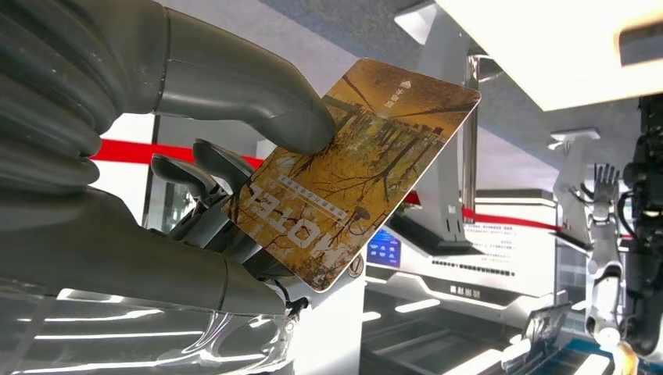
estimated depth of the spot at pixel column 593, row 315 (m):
1.60
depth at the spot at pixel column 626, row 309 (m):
1.57
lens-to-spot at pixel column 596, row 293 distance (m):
1.59
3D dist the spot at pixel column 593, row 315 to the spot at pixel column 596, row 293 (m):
0.11
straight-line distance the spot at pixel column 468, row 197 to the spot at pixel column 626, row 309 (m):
0.87
